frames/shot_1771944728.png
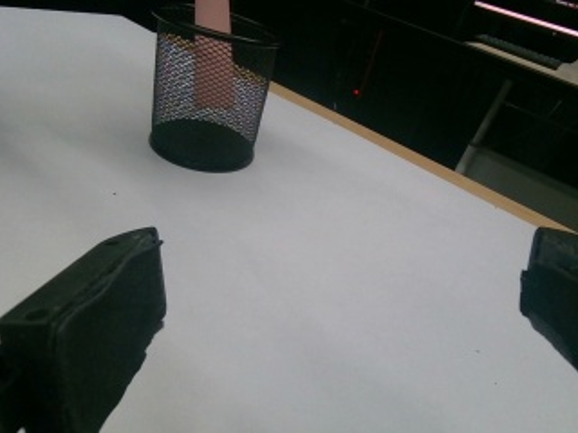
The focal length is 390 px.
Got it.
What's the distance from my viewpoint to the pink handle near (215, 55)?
~25.1 cm
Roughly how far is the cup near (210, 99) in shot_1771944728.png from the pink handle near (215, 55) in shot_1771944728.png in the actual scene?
~3.0 cm
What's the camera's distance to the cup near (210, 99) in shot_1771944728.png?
~26.7 cm
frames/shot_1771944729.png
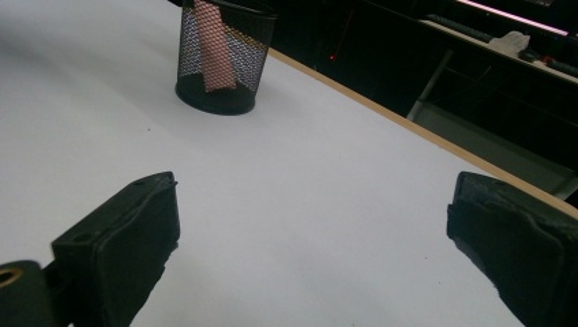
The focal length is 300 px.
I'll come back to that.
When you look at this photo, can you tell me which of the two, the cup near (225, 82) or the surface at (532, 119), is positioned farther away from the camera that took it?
the surface at (532, 119)
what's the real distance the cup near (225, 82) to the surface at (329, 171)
~12.4 cm
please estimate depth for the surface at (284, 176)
~24.0 cm
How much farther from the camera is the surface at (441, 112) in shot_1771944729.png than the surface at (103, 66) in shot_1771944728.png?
117.2 cm
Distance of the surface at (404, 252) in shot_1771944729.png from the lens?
~21.0 cm
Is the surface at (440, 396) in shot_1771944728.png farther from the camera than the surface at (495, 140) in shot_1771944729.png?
no
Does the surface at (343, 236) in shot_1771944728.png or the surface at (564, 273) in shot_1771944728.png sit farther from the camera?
the surface at (343, 236) in shot_1771944728.png
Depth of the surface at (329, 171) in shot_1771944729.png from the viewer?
~26.5 cm
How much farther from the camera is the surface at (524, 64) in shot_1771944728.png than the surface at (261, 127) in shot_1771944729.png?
70.5 cm
